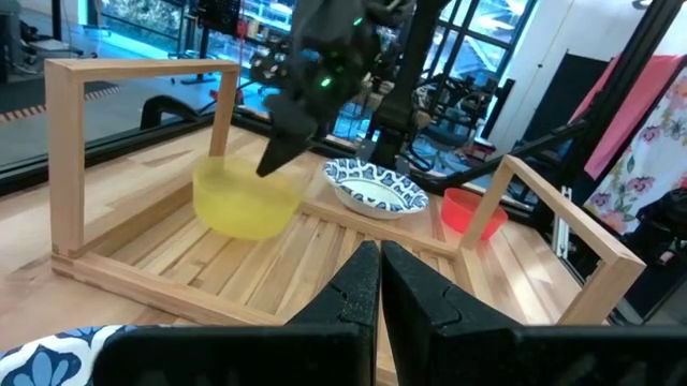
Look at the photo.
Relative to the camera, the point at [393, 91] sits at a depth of 26 inches.
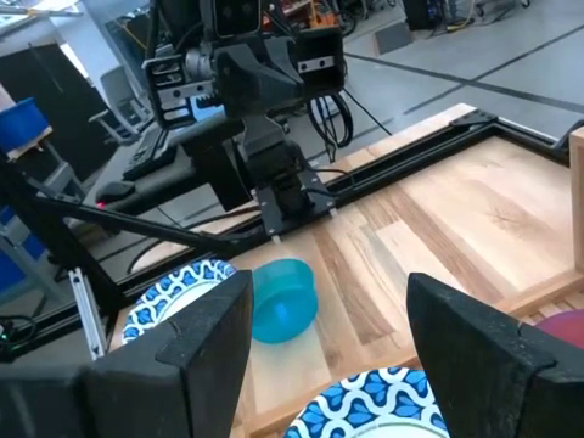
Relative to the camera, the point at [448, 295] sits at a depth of 3 inches.
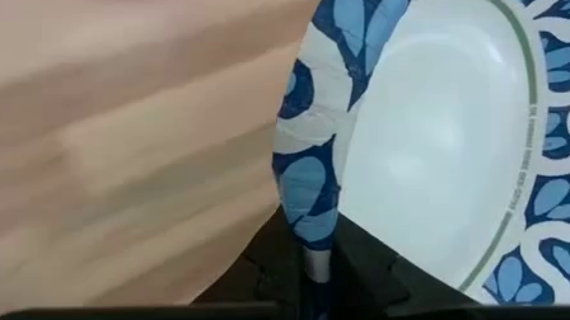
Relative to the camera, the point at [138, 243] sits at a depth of 10 inches.
